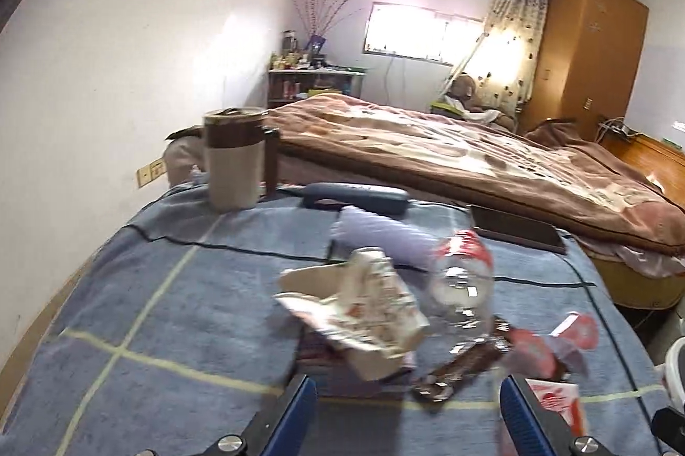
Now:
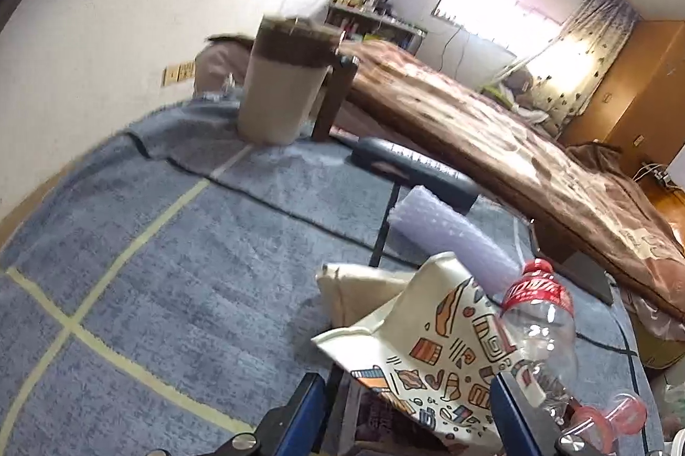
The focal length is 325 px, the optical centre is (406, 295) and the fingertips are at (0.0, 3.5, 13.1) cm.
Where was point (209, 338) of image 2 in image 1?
[214, 337]
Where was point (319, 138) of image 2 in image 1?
[272, 195]
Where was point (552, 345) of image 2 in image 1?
[473, 288]
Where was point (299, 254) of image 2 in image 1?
[270, 276]
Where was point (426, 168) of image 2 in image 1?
[360, 192]
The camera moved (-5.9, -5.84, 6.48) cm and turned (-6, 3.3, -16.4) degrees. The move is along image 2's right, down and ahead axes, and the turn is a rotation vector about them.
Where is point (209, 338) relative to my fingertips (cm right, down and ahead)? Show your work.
Match in image 1: (214, 337)
Lens distortion: too large to triangulate
Depth by eye ~ 14.9 cm
Right of the camera ~ -10.5 cm
Down from the camera ~ 2.3 cm
Offset = (right, down, depth) - fingertips = (-10.5, 2.3, 14.9) - (0.0, 3.5, 13.1) = (-10.5, -1.2, 1.8) cm
If I closed now, would that point be between the fingertips? no
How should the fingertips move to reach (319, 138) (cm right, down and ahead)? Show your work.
Match in image 1: (272, 195)
Lens distortion: too large to triangulate
Depth by eye ~ 28.0 cm
Right of the camera ~ -8.5 cm
Down from the camera ~ -15.3 cm
Offset = (right, down, depth) - fingertips = (-8.5, -15.3, 28.0) - (0.0, 3.5, 13.1) = (-8.5, -18.8, 14.9) cm
If I closed now, would that point be between the fingertips? no
